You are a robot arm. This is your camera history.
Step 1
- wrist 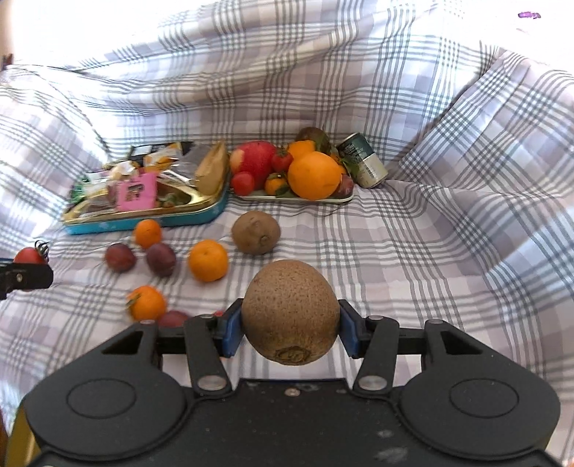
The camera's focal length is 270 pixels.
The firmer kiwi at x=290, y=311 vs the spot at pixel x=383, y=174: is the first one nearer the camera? yes
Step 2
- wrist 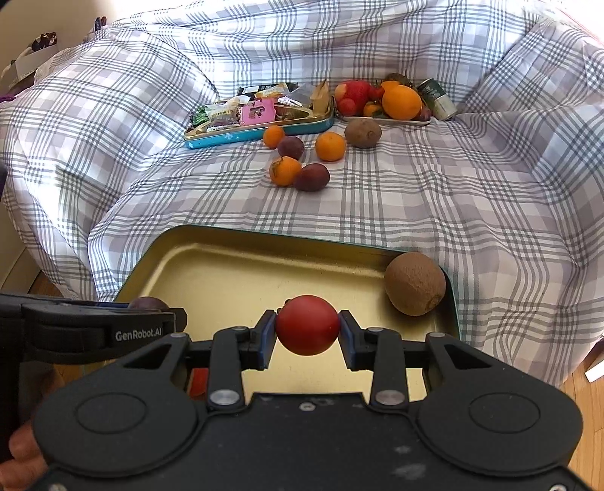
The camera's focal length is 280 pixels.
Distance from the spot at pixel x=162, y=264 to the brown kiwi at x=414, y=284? ~26 cm
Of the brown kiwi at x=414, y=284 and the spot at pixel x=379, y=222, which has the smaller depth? the brown kiwi at x=414, y=284
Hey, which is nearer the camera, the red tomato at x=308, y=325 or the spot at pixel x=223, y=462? the spot at pixel x=223, y=462
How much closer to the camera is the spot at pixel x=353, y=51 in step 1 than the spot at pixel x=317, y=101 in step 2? 11 cm
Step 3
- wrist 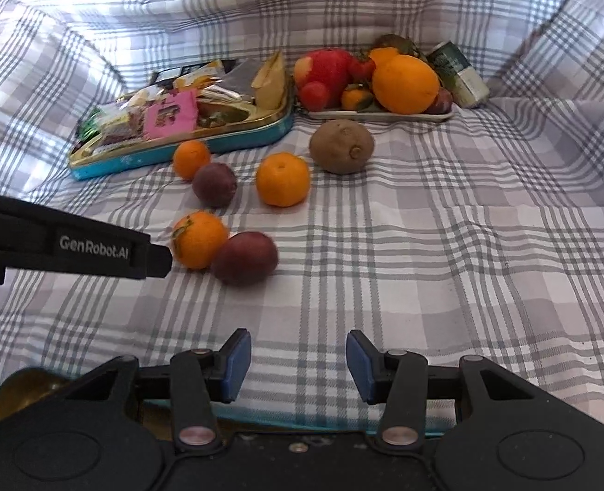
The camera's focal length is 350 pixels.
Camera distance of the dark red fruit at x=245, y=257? ~21 cm
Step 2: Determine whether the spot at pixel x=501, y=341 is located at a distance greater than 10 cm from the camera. yes
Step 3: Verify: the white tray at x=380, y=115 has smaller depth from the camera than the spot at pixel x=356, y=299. no
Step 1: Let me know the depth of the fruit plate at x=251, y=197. ~39 cm
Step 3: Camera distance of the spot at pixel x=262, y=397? ~17 cm
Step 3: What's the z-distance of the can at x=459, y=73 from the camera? ~38 cm
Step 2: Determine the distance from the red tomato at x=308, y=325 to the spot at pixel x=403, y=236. ~19 cm
